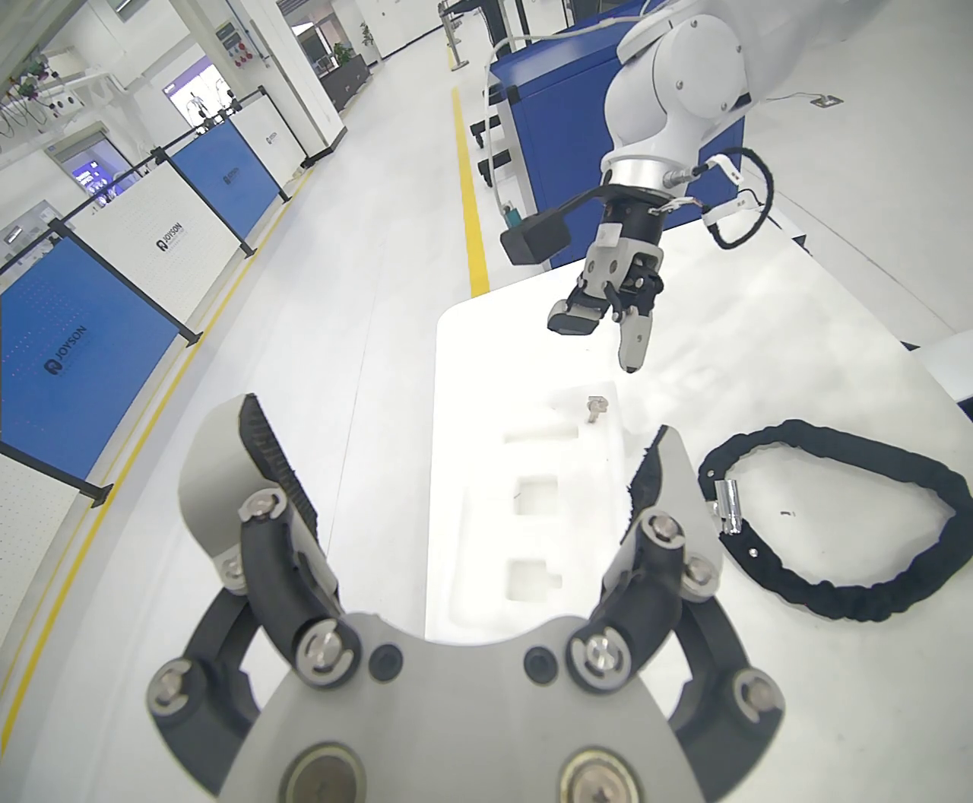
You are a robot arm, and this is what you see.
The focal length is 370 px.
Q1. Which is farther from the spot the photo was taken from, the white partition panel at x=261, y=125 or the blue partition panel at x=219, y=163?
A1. The white partition panel.

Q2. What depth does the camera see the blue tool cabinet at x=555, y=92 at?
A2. It's roughly 89.2 cm from the lens.

